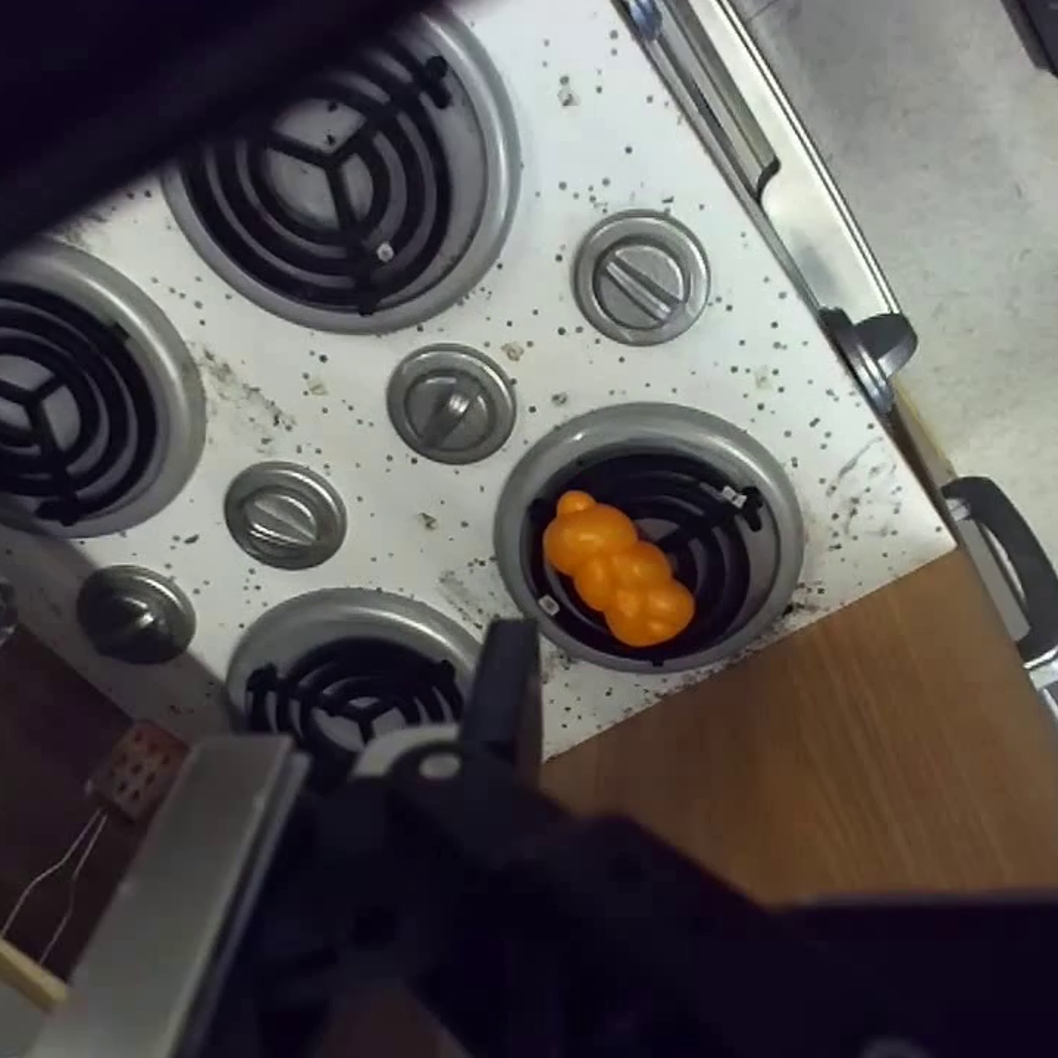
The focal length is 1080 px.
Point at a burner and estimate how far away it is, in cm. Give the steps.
Location: (341, 203)
Edges: (229, 283), (508, 113)
Span in pixels = sqrt((508 - 229)^2 + (283 - 113)^2) = 327 px
True span: about 13.0 cm
Depth = focal length * true span / span in pixels = 1080 * 13.0 / 327 = 42.9 cm
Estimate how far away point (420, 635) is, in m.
0.495
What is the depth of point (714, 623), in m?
0.477
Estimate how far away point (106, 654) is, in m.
0.514
